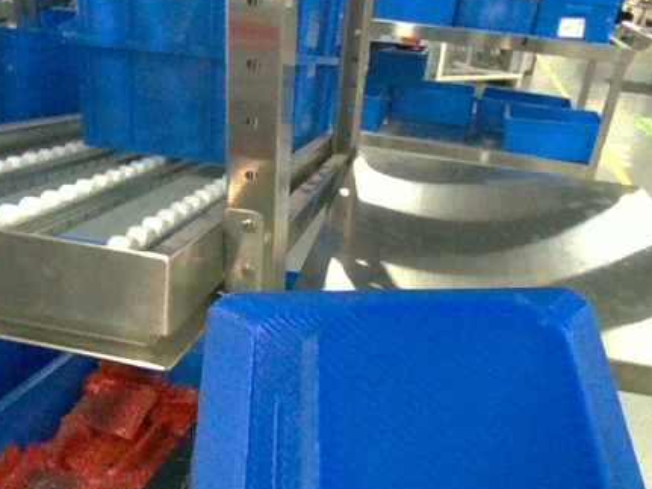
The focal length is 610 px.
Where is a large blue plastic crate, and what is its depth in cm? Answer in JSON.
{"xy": [415, 465], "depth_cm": 6.1}
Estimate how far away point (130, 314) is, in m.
0.485
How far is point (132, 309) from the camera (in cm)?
48.4
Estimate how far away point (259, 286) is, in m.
0.617
